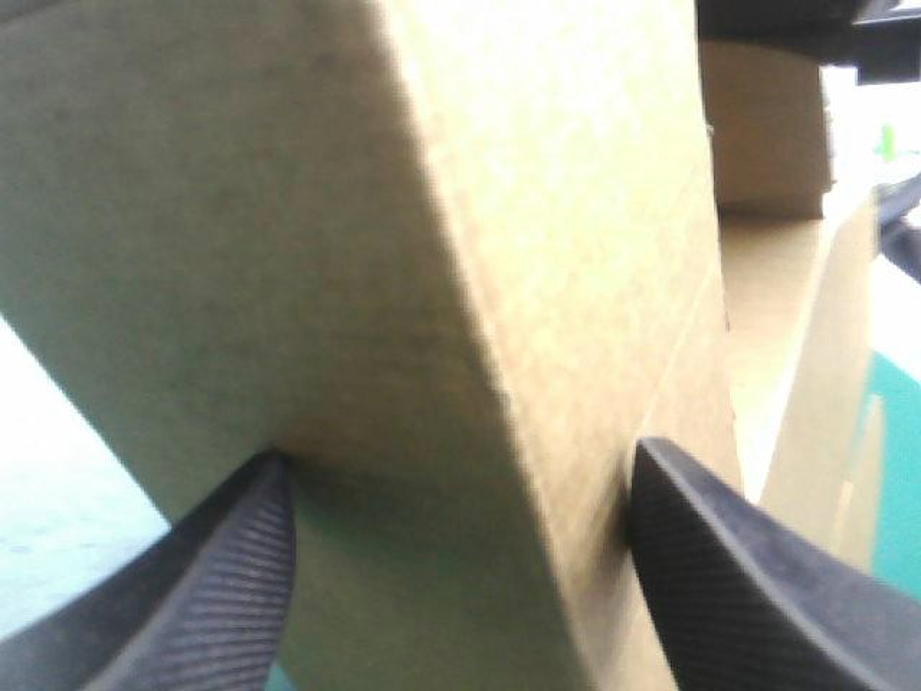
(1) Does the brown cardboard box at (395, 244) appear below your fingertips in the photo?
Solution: no
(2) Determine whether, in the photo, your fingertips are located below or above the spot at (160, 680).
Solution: above
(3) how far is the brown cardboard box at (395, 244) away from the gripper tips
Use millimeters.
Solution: ~56mm
